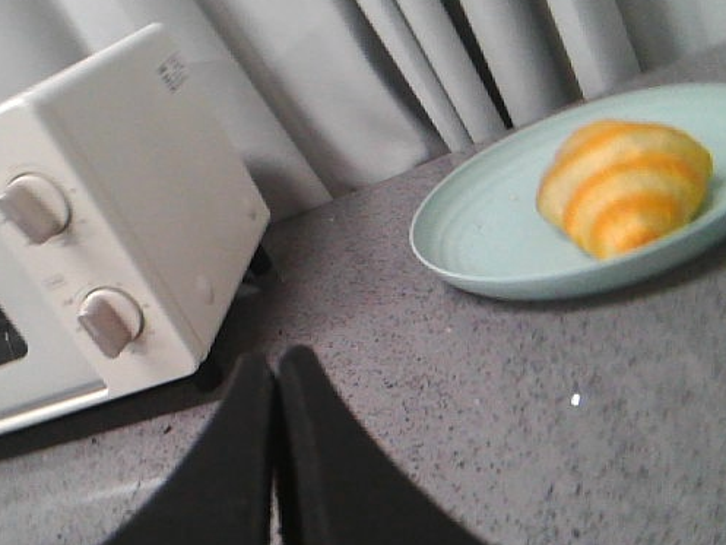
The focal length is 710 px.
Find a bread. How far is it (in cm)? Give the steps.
Location: (625, 189)
Edges: (575, 245), (674, 127)
Apparent size = sqrt((674 - 575)**2 + (245 - 127)**2) = 154 px
Physical size ~ 7.3 cm
Depth = focal length * physical size / apparent size = 710 * 7.3 / 154 = 33.7 cm
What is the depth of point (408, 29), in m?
0.569
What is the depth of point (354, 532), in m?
0.066
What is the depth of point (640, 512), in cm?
23.4
